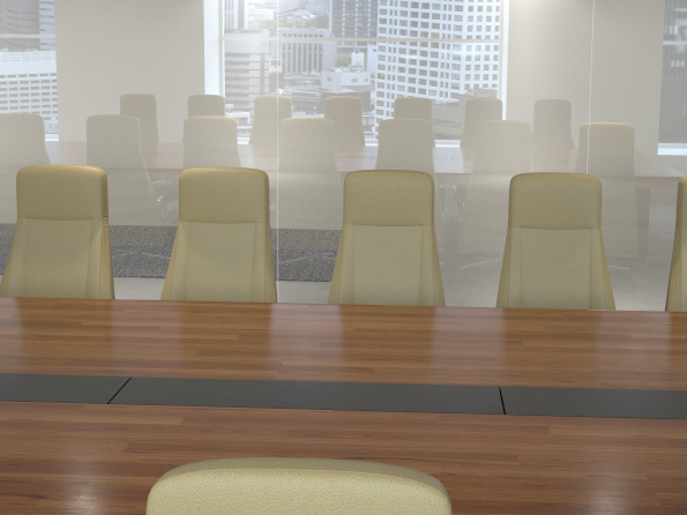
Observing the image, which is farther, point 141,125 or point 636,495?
point 141,125

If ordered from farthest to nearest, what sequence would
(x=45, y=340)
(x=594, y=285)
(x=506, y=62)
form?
1. (x=506, y=62)
2. (x=594, y=285)
3. (x=45, y=340)

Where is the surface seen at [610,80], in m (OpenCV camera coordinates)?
(1.69, -1.12, 6.38)

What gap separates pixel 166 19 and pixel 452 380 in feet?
13.0

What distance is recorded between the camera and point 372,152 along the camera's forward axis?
660 cm

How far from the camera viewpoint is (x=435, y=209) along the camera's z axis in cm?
664

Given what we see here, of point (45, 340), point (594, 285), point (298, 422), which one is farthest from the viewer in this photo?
point (594, 285)

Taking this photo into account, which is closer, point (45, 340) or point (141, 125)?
point (45, 340)

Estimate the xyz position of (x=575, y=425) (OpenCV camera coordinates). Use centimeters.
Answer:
(68, 49, 303)

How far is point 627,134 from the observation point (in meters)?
6.44

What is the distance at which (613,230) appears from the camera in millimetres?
6570

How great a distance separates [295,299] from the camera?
6.84 meters

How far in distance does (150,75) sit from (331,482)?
551 centimetres

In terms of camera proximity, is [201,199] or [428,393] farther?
[201,199]

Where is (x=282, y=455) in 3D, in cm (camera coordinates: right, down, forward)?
(-16, 53, 282)

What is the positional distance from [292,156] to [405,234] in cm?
195

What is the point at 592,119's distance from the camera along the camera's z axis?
644 centimetres

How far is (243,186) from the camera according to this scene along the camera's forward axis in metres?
4.90

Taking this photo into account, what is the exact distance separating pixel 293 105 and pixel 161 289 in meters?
1.52

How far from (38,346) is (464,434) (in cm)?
169

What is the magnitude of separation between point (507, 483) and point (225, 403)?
3.21 feet

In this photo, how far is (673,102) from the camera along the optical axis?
6.37m

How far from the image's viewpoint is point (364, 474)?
1.46 meters
